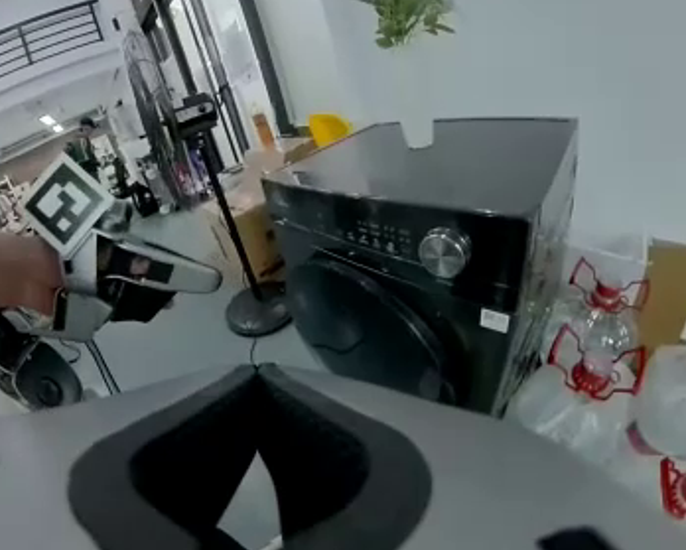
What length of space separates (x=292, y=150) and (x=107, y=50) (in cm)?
426.0

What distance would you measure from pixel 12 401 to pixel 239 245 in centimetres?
172.0

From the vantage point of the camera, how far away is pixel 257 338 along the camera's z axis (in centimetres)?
140.0

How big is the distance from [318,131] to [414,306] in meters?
1.18

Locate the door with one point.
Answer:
(359, 312)

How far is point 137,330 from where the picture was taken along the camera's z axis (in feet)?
5.04

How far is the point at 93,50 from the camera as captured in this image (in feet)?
8.57

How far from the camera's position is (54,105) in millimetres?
2884

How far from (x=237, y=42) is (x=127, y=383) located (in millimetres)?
2484

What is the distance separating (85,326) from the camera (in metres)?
0.20

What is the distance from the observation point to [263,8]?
4.806ft

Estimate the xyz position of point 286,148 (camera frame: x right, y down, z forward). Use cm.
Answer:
(-31.2, -75.0, 165.3)

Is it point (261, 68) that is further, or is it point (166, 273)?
point (261, 68)

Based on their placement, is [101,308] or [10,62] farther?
[10,62]

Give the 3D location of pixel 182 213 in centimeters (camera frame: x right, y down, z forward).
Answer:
(-178.9, -66.3, 296.8)

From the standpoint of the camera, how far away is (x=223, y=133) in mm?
2544

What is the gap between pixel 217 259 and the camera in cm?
202.4
